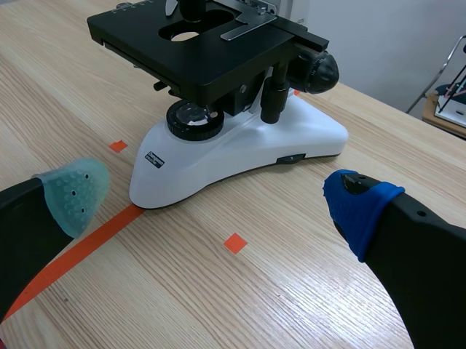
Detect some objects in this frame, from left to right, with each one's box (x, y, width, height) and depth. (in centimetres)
1. orange tape strip: [5, 204, 139, 115], 28.8 cm
2. white and black microscope: [88, 0, 260, 209], 20.7 cm
3. orange tape square: [109, 140, 18, 13], 39.9 cm
4. orange tape square: [224, 233, 24, 21], 32.1 cm

